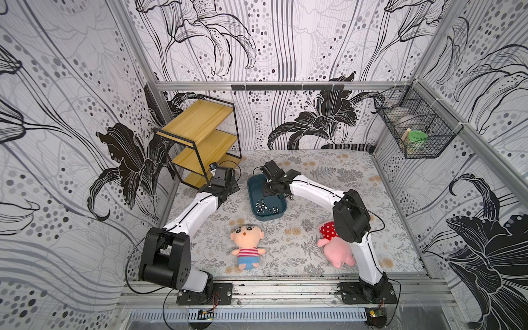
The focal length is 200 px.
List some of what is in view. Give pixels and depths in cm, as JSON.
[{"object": "pile of silver wing nuts", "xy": [261, 207], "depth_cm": 97.9}]
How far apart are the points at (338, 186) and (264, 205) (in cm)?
41.1
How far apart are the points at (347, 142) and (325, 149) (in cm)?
14.1
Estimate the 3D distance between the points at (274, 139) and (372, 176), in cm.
59.5
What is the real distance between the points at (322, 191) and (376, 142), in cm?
82.5
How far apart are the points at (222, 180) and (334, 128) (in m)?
0.771
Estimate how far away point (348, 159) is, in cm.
119.4
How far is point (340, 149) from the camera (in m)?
1.242
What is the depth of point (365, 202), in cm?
100.5
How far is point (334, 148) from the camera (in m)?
1.252
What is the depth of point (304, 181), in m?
0.658
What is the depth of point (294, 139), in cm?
122.5
